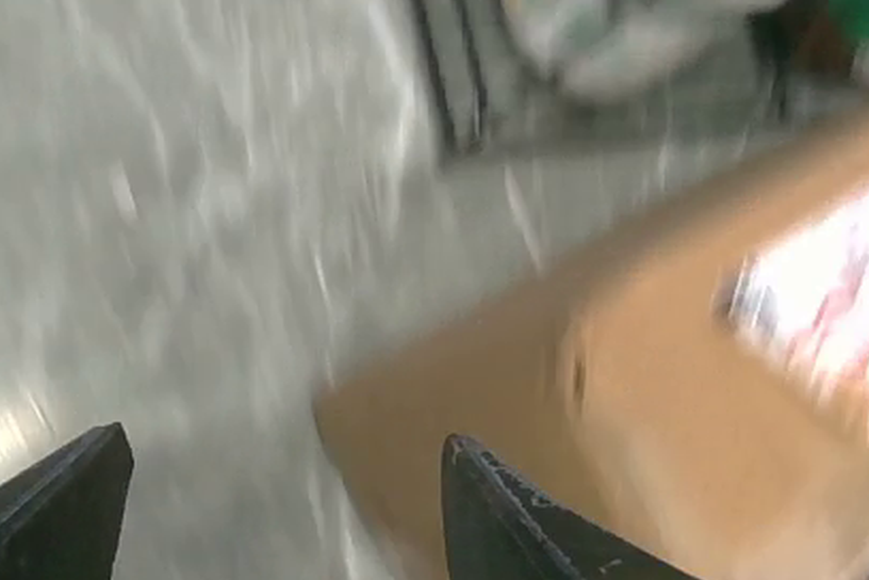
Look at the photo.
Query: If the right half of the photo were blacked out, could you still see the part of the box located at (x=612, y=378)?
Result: no
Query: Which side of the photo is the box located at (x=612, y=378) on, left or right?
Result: right
